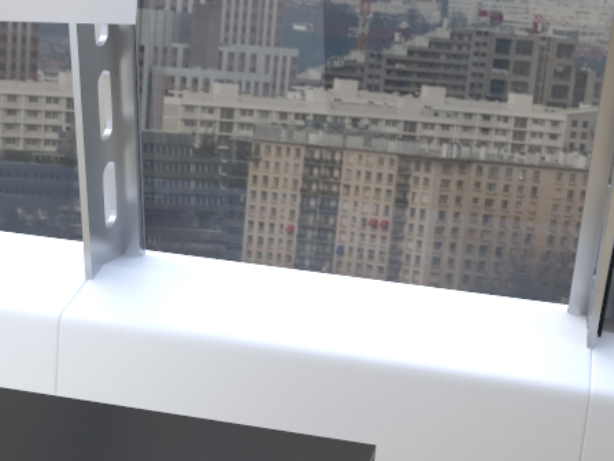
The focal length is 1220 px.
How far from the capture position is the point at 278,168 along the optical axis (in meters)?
3.81

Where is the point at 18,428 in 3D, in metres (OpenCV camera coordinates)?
(-0.48, 0.33, 1.99)

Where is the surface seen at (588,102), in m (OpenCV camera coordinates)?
(0.80, -0.36, 3.51)

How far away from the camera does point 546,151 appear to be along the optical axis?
11.8 feet

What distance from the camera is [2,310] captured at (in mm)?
3613

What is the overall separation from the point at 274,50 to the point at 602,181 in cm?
104

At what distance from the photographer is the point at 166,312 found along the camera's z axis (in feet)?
11.8

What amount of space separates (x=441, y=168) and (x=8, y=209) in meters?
1.47

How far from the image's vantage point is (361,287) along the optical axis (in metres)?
3.86

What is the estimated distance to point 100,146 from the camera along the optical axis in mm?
3705

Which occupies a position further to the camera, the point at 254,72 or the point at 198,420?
the point at 254,72

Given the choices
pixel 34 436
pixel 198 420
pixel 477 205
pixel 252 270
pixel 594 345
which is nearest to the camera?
pixel 34 436

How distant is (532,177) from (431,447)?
2.84ft

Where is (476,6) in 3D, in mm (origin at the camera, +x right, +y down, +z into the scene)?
(476, -628, 3458)

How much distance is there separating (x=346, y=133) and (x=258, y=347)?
0.72m

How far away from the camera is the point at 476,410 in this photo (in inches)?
133

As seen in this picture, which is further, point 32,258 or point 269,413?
point 32,258

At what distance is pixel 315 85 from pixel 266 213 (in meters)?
0.46

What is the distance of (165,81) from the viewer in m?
3.76

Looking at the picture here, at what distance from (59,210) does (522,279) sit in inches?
60.3

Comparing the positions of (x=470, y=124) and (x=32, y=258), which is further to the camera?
(x=32, y=258)

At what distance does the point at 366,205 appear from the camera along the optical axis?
379 cm

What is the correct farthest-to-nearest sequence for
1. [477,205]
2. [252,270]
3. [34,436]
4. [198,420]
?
1. [252,270]
2. [477,205]
3. [198,420]
4. [34,436]
